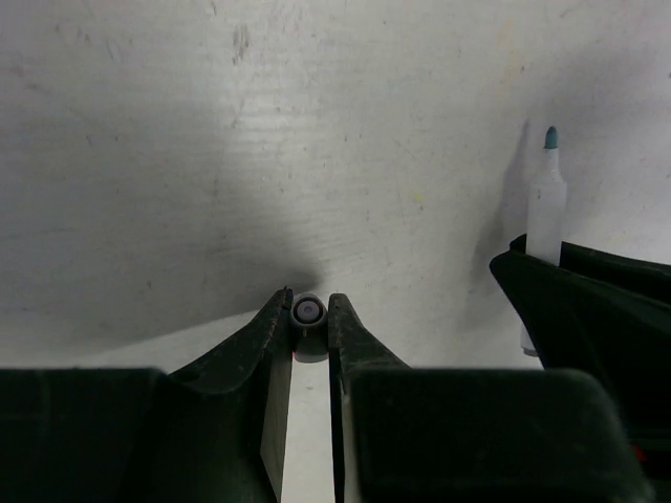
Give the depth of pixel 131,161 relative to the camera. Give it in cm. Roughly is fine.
~10cm
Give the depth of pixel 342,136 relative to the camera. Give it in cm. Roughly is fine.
~12cm
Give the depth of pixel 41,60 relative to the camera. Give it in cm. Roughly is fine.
~8cm
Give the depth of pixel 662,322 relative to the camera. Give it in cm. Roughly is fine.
~14cm
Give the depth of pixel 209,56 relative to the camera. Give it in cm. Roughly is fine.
~9cm
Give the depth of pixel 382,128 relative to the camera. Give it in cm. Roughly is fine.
~13cm
